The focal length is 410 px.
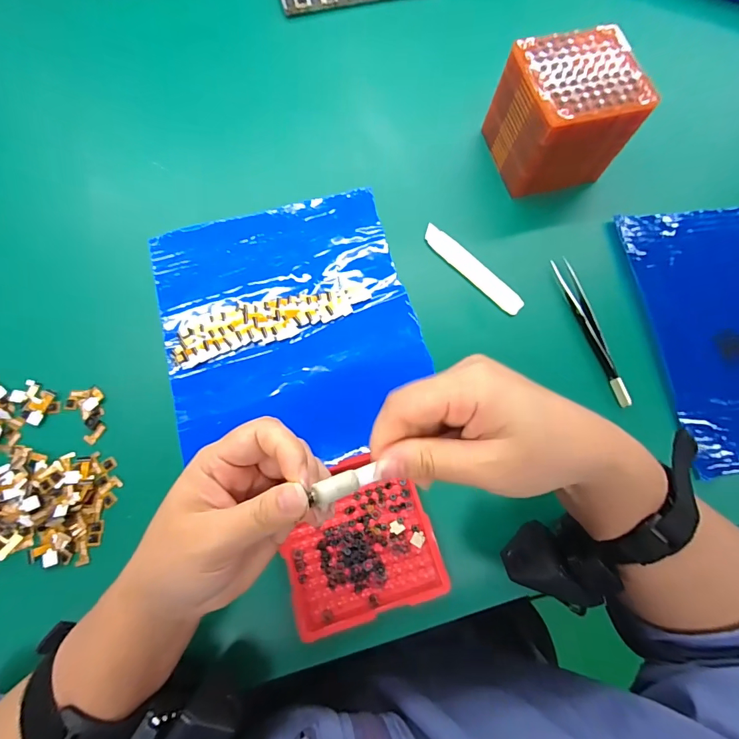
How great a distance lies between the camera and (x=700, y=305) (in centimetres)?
33.7

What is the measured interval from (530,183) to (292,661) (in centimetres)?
40.5

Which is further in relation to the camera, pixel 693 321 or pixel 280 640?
pixel 693 321

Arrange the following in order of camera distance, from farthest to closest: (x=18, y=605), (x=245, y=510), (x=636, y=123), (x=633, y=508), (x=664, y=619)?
(x=636, y=123), (x=18, y=605), (x=664, y=619), (x=633, y=508), (x=245, y=510)

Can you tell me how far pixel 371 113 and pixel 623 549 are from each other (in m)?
0.424

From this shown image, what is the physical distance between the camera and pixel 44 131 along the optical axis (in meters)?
0.385

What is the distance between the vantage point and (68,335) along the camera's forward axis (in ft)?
1.125

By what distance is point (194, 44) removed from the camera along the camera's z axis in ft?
1.374

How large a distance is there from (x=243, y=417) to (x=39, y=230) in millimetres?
268

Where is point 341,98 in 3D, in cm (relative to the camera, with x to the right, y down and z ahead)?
(-2.8, -27.7, 41.8)

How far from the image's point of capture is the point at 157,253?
0.343 meters

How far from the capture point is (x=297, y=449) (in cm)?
19.0

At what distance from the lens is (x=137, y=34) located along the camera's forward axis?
42.0cm

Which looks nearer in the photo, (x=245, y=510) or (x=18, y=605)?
(x=245, y=510)

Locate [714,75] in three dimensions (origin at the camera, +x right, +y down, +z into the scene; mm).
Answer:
(396, -337, 469)

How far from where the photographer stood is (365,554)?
0.274m

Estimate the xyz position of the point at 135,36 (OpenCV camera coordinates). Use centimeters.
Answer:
(-24.0, -34.2, 42.0)

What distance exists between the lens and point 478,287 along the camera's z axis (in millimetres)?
336

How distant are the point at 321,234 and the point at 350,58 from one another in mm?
215

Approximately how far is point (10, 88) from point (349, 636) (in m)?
0.570

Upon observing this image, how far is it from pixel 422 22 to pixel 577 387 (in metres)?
0.406

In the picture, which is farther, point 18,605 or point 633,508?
point 18,605

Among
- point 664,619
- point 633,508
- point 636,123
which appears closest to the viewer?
point 633,508
